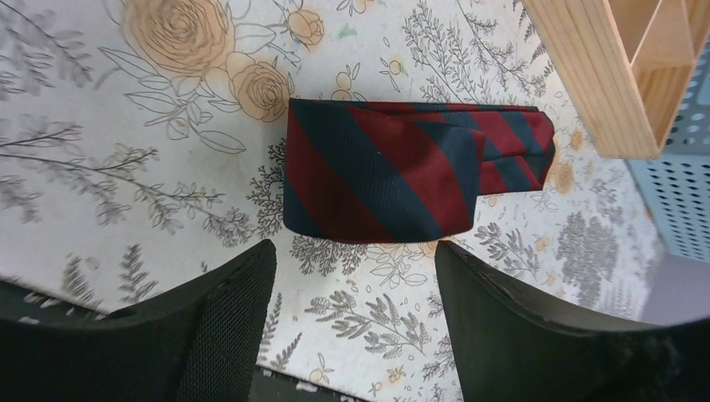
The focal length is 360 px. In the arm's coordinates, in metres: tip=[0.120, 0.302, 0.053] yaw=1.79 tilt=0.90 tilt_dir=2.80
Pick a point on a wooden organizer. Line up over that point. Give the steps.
Wooden organizer: pixel (627, 104)
Where the gripper would land: (356, 249)
Gap right in the picture ~ 0.275 m
Gap up in the picture ~ 0.077 m
Picture right, in the arm's axes = (cos(yaw), sin(yaw)) = (cos(1.79), sin(1.79)) = (-0.217, 0.976)
Picture up, in the arm's axes = (-sin(yaw), cos(yaw)) = (-0.976, -0.217)
Move = gap right * picture right + gap up * picture up = 0.275 * (-0.217, 0.976) + 0.077 * (-0.976, -0.217) = (-0.135, 0.252) m
Goal = tip + move = (0.120, 0.302) + (-0.135, 0.252) = (-0.015, 0.554) m
Distance to move = sqrt((-0.135)**2 + 0.252**2) = 0.286 m
Lined up before the move (within 0.02 m)? 0.286 >= 0.02, so no
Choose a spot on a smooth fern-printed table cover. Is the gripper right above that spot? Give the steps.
Smooth fern-printed table cover: pixel (149, 84)
Where the gripper would land: (356, 249)
Gap right in the picture ~ -0.067 m
Gap up in the picture ~ 0.067 m
Picture right, in the arm's axes = (cos(yaw), sin(yaw)) = (cos(1.79), sin(1.79)) = (-0.217, 0.976)
Picture up, in the arm's axes = (-sin(yaw), cos(yaw)) = (-0.976, -0.217)
Move = gap right * picture right + gap up * picture up = -0.067 * (-0.217, 0.976) + 0.067 * (-0.976, -0.217) = (-0.051, -0.080) m
Goal = tip + move = (0.120, 0.302) + (-0.051, -0.080) = (0.069, 0.222) m
Distance to move = sqrt((-0.051)**2 + (-0.080)**2) = 0.095 m
Lined up (within 0.02 m)? 0.095 >= 0.02, so no
